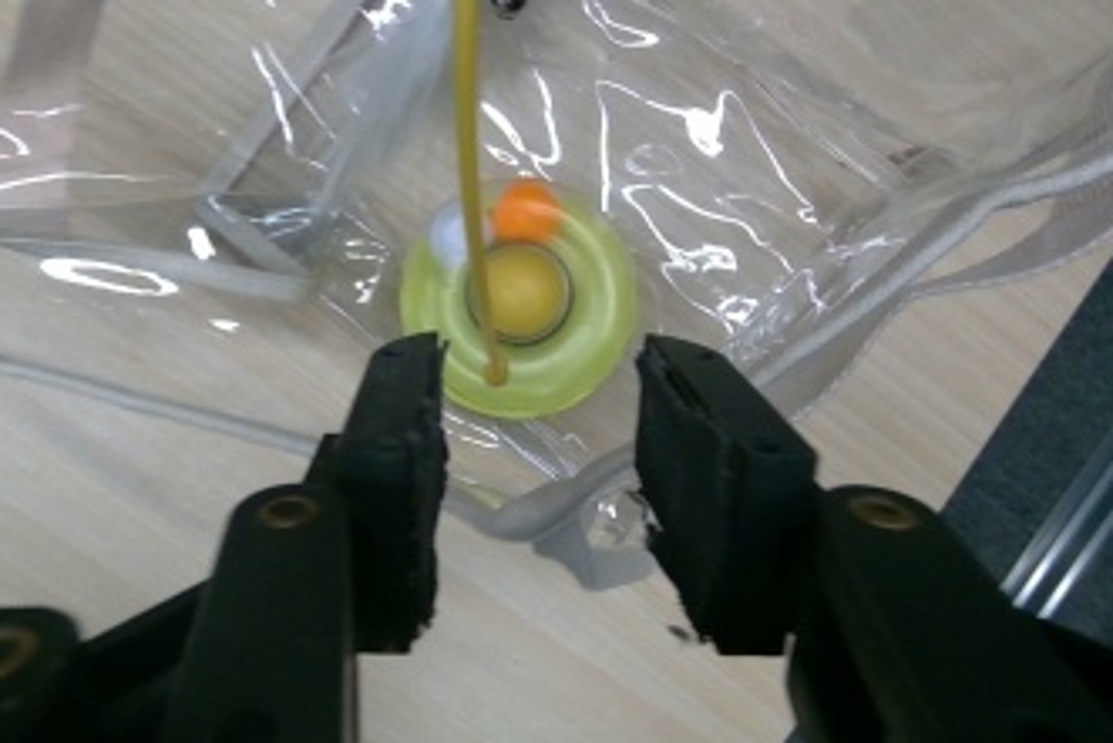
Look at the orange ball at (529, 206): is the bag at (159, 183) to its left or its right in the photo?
Left.
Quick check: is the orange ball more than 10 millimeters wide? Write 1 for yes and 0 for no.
1
